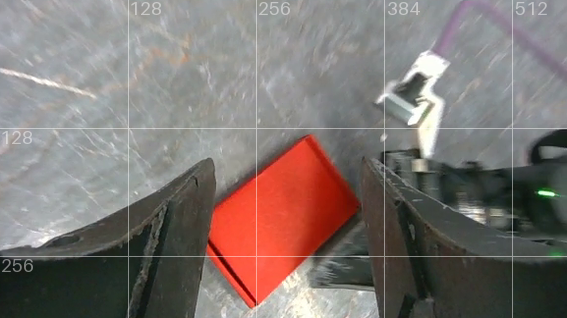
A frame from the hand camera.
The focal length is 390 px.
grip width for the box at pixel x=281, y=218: 8.7 cm
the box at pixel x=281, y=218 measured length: 13.3 cm
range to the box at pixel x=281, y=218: 33.4 cm
